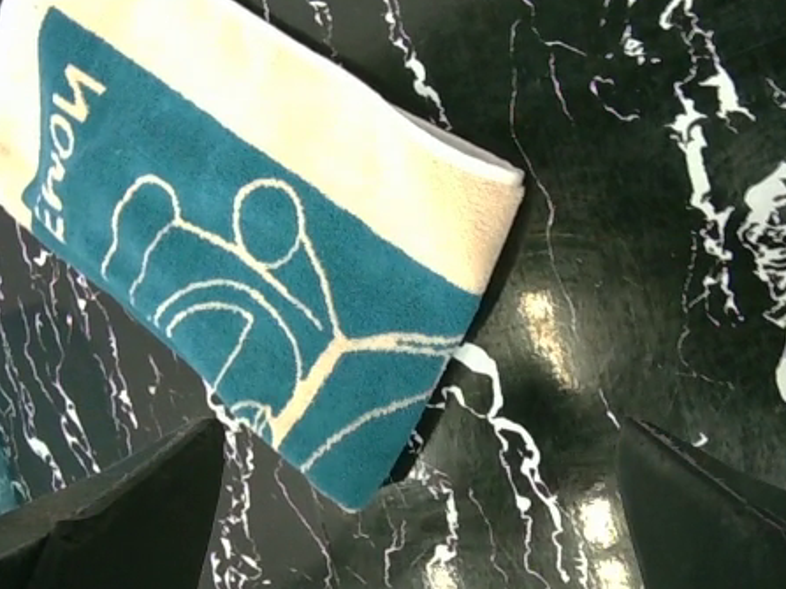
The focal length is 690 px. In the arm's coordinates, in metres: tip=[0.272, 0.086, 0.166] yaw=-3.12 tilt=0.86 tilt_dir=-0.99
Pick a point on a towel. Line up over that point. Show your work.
Towel: pixel (303, 234)
Where the gripper would land: (622, 335)
Offset right in the picture ≈ -0.146 m
Offset up in the picture ≈ 0.041 m
Picture right, in the arm's axes = (cos(yaw), sin(yaw)) = (cos(-3.12), sin(-3.12)) = (-1.000, -0.022)
Picture up, in the arm's axes = (-sin(yaw), cos(yaw)) = (0.022, -1.000)
Move = offset right × picture right + offset up × picture up = -0.146 × (-1.000, -0.022) + 0.041 × (0.022, -1.000) = (0.147, -0.038) m
New position = tip + move = (0.272, 0.086) + (0.147, -0.038) = (0.419, 0.048) m
Length of the move = √(0.147² + (-0.038)²) = 0.152 m
Lined up before the move (within 0.02 m)? 0.152 ≥ 0.02, so no
